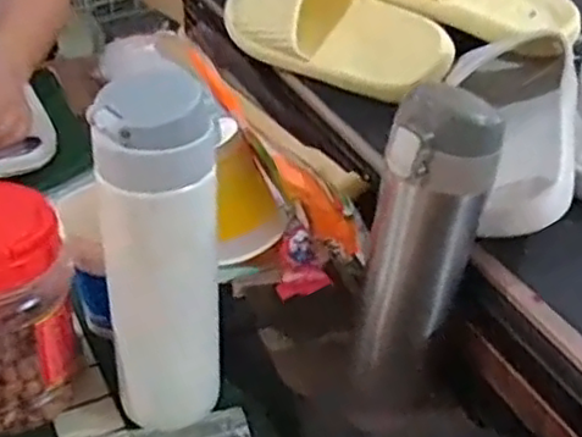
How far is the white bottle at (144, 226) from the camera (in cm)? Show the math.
Endpoints: (144, 71), (185, 427)
True size ≈ 20.1 cm
Size in pixels = √((185 − 144)² + (427 − 71)²) = 358 px
Focal length ≈ 790 px
Depth = focal length × true size ÷ size in pixels = 790 × 20.1 ÷ 358 = 44.4 cm
